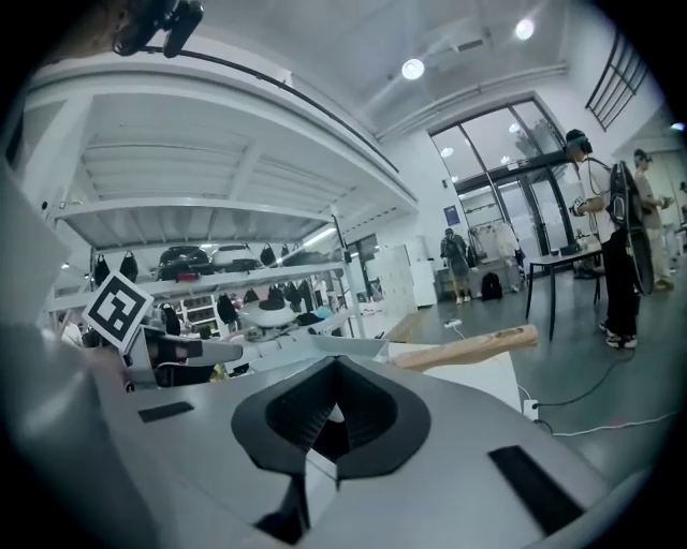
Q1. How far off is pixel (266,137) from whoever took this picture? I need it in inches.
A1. 43.5 in

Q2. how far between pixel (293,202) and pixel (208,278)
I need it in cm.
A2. 237.7 cm

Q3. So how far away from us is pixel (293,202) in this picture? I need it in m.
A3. 2.629 m

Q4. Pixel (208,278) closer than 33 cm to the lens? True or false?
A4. false

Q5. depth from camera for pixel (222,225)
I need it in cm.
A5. 97.6 cm

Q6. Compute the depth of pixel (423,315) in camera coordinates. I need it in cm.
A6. 279.1 cm

